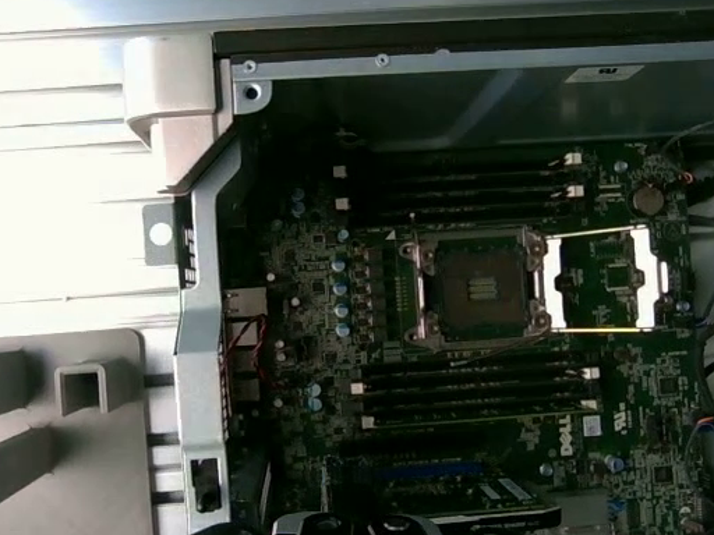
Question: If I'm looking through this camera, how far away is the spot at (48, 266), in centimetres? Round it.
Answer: It's about 36 centimetres away.

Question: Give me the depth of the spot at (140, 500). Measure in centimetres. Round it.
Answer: 35 centimetres or so.

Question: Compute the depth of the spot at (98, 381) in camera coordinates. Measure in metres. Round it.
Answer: Approximately 0.35 metres.

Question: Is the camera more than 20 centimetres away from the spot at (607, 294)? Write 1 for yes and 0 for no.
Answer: 1

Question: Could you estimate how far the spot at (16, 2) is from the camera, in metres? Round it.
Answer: Approximately 0.37 metres.

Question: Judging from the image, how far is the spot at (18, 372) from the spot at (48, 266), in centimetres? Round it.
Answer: Roughly 7 centimetres.

